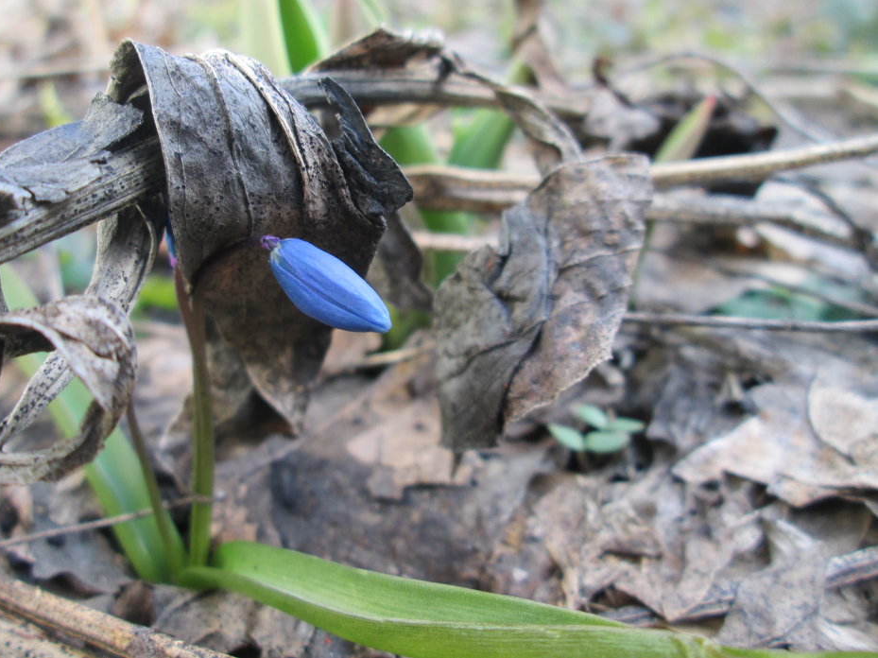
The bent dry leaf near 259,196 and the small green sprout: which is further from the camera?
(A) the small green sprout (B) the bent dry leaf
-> (A)
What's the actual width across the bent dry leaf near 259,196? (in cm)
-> 2.4 cm
